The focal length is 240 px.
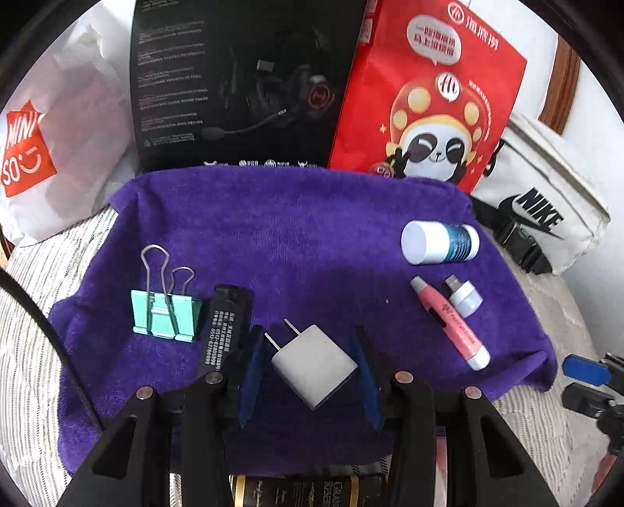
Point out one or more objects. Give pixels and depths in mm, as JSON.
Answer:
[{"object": "charger", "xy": [314, 365], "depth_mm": 96}, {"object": "clip", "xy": [166, 312], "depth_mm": 114}, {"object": "purple towel", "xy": [296, 234], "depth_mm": 187}]

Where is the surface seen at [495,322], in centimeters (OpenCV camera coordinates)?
(17.0, 4.6, 16.3)

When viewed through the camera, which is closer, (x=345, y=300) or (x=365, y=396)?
(x=365, y=396)

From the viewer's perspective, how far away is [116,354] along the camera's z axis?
96 mm

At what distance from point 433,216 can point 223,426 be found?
0.845 feet

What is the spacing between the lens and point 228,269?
0.516ft

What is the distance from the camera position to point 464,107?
0.179 m

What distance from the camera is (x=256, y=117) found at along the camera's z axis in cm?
18.7

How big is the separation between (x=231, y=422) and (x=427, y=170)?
0.961 ft

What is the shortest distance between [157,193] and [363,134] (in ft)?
0.654

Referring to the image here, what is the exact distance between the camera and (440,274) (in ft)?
0.616

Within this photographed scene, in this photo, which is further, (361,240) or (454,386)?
(361,240)

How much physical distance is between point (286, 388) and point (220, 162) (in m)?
0.213

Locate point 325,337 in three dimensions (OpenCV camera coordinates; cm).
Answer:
(0.8, 3.0, 10.3)

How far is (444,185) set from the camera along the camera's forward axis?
0.227 metres

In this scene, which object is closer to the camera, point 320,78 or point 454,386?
point 454,386

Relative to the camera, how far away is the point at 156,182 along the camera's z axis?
6.45 inches

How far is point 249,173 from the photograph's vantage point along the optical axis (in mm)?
186
